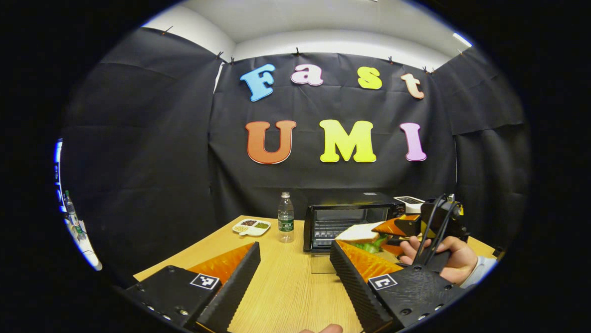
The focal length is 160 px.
Between the point at (425,168) and the oven located at (347,219), which is further from where the shot was taken?
1. the oven located at (347,219)
2. the point at (425,168)
2. the point at (425,168)

In the actual world, the oven located at (347,219) is how far from the little divided dish located at (252,226)?
1. 87.1 cm
2. 60.2 cm
3. 28.8 cm
4. 41.6 cm
4. 41.6 cm

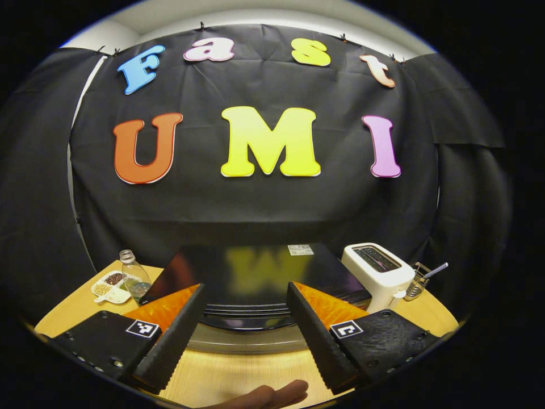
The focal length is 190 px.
Between the point at (124,153) and the black electric oven located at (252,270), which is further from where the shot was taken?
1. the point at (124,153)
2. the black electric oven located at (252,270)
1. the point at (124,153)

In the actual world, the white toaster located at (376,272) is how far from the point at (244,293)?
1. 25.6 cm
2. 12.1 cm
1. 25.6 cm

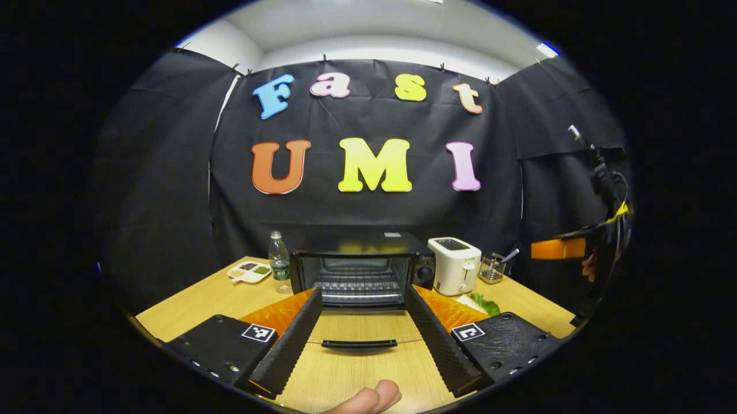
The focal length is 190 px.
Between the point at (353,167) and the oven located at (360,269), which is further from where the shot was taken?
1. the oven located at (360,269)
2. the point at (353,167)
2. the point at (353,167)

In the actual world, the point at (353,167) is how far from the oven located at (360,269)?
1. 29.3 cm
2. 9.8 cm
3. 50.7 cm
4. 16.9 cm
3. 50.7 cm

